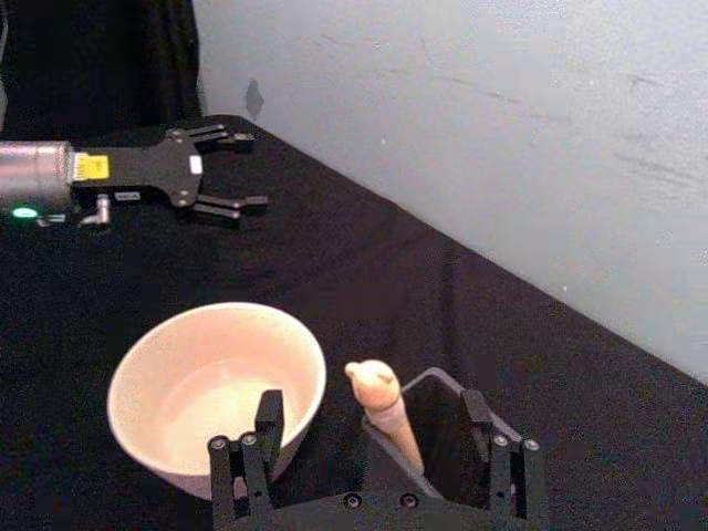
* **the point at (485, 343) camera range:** 401 mm
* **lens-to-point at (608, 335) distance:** 414 mm
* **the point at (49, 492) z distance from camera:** 281 mm
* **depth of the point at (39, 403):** 328 mm
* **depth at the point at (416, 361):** 382 mm
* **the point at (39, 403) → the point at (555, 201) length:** 481 mm
